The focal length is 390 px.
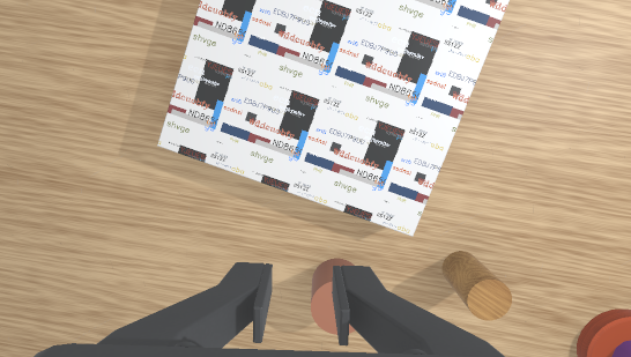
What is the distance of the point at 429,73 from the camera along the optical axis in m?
0.35

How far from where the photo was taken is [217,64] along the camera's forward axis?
0.35 m

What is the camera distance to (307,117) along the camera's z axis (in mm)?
360

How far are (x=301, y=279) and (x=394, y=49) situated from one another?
0.26m

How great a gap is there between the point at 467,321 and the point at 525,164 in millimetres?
185

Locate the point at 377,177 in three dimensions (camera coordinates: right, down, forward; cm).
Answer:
(5.7, -0.1, 36.8)

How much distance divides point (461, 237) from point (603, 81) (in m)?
0.21

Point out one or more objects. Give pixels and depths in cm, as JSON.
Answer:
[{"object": "box", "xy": [333, 57], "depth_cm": 35.1}, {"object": "cylinder", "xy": [476, 285], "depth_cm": 36.3}]

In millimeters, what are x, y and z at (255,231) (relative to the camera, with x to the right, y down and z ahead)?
(-67, 59, 436)

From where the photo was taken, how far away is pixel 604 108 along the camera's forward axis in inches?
16.18

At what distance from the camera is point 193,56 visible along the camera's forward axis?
1.156ft

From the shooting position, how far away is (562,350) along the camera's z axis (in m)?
0.45

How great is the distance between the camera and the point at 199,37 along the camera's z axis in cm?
35.0

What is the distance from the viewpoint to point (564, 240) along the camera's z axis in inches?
17.07
